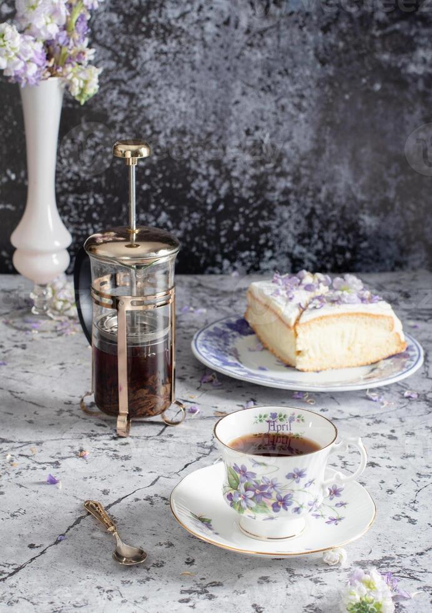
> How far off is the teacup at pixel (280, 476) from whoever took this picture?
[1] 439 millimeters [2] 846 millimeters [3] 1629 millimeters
2
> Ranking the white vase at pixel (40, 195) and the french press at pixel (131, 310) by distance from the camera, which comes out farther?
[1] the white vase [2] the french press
1
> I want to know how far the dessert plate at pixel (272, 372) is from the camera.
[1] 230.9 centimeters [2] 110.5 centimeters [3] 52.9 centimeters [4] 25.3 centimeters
2
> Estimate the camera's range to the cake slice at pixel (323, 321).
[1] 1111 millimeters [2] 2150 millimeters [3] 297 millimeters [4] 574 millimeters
1
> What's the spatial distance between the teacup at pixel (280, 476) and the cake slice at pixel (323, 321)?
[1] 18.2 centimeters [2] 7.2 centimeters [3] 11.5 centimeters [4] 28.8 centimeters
4
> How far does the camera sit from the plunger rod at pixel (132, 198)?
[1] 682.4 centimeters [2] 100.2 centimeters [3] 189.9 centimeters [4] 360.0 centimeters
2
